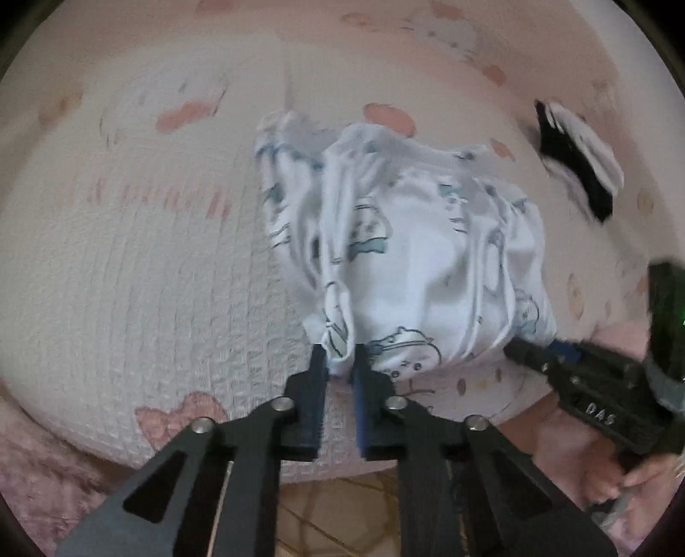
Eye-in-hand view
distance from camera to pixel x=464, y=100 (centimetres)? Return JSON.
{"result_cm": 29.7}

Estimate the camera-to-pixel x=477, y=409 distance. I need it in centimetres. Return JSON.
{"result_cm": 17.6}

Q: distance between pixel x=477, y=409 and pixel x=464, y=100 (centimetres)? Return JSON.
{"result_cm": 41.4}

